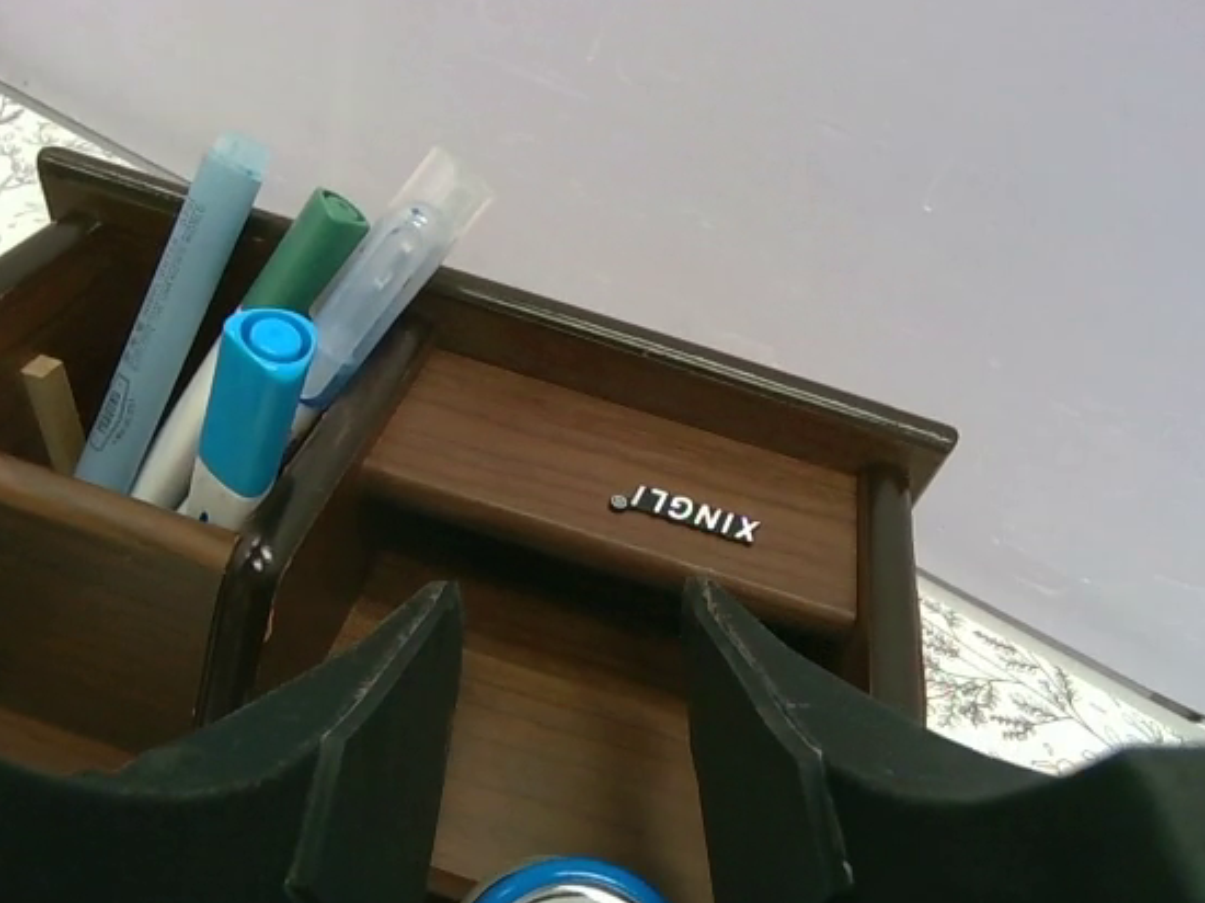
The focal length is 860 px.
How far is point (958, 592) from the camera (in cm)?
38.2
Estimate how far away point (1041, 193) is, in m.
0.304
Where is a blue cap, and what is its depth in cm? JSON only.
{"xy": [266, 343], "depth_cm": 11.7}
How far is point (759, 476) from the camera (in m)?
0.178
